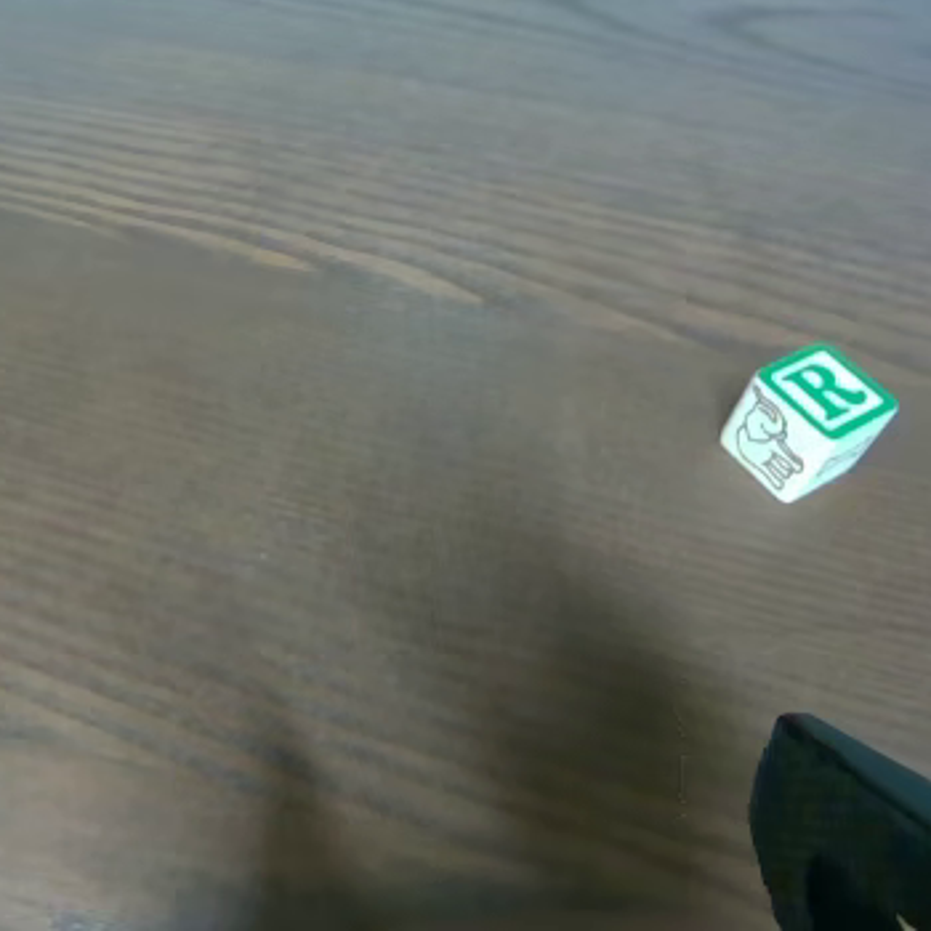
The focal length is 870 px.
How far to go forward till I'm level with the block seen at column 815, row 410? The axial distance from the jaws to the block seen at column 815, row 410 is 149 millimeters.
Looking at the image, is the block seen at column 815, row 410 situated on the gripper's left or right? With respect to the fingers, the block seen at column 815, row 410 is located on the right.
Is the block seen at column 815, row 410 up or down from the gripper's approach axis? In the gripper frame, pointing straight at the block seen at column 815, row 410 requires the gripper to move down.
